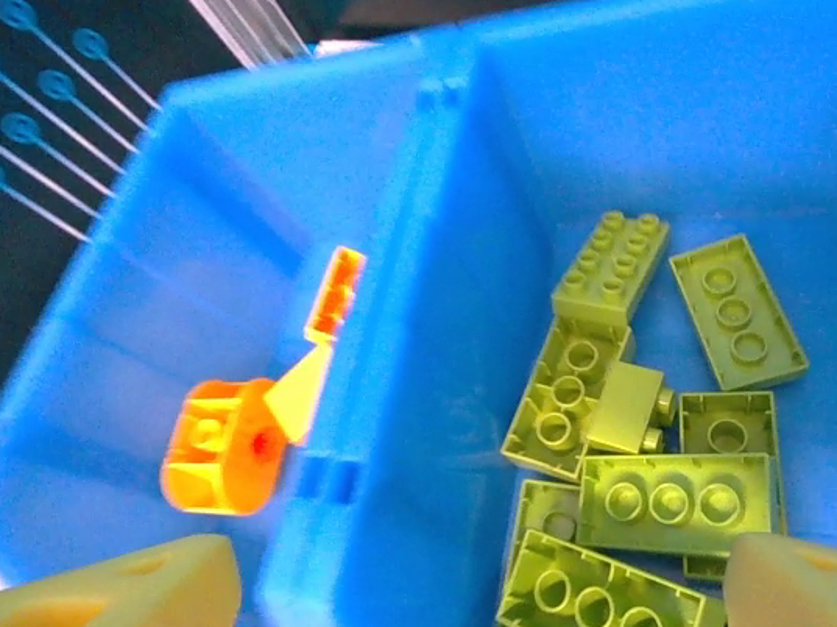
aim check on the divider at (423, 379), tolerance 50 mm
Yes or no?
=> yes
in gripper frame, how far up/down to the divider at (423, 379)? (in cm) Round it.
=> Go 2 cm down.
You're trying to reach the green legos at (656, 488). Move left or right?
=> For the green legos at (656, 488), it's right.
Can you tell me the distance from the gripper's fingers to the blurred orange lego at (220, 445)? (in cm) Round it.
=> My estimate: 21 cm.
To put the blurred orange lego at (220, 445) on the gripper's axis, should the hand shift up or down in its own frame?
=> Move down.
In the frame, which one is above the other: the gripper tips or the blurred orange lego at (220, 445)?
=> The blurred orange lego at (220, 445) appears above the gripper tips in the frame.
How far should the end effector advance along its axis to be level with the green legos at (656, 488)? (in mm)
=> 90 mm forward.
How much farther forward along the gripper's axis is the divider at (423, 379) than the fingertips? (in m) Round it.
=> Approximately 0.09 m.
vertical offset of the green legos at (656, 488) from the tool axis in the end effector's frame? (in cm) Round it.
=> It's 6 cm down.
